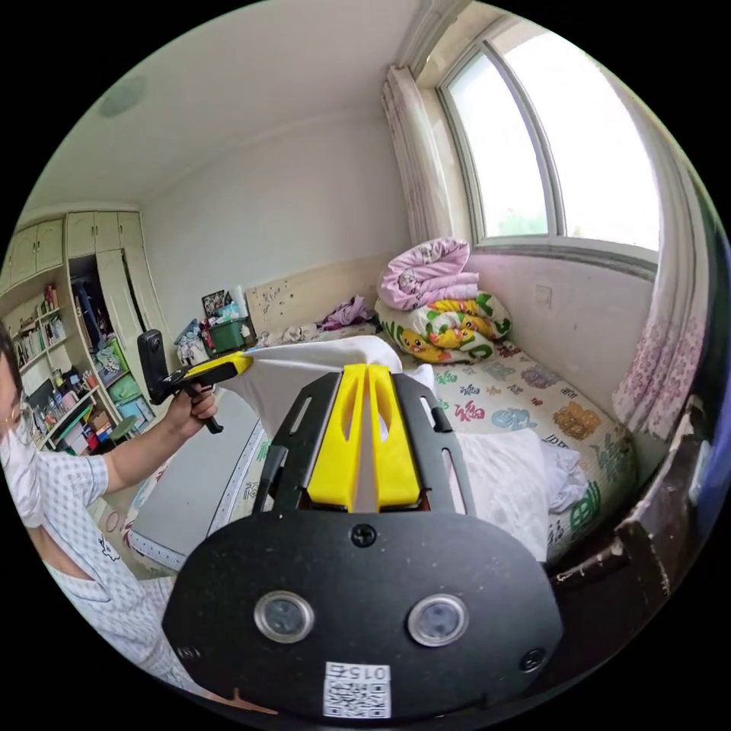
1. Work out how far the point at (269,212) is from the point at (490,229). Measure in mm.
2463 millimeters
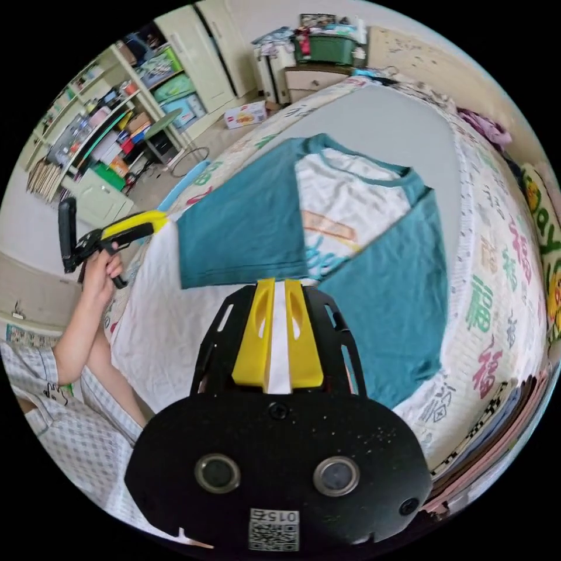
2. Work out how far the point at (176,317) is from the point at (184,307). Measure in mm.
24 millimeters
